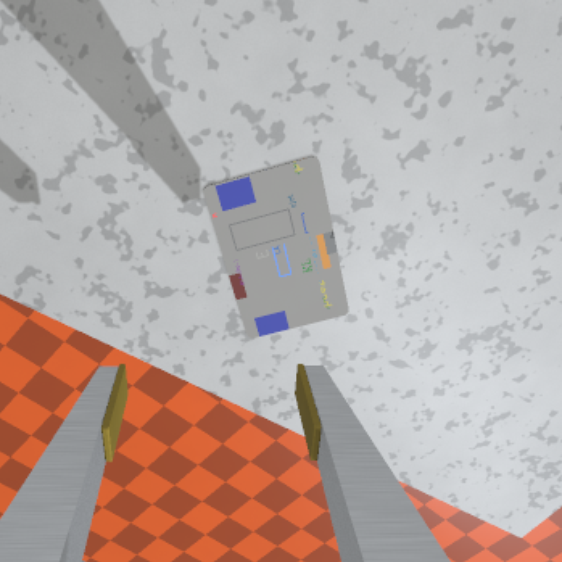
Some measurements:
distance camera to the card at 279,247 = 22.3 centimeters.
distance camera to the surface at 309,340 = 25.3 centimeters.
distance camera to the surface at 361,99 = 19.7 centimeters.
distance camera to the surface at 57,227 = 20.2 centimeters.
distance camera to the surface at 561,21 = 19.6 centimeters.
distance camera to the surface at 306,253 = 22.7 centimeters.
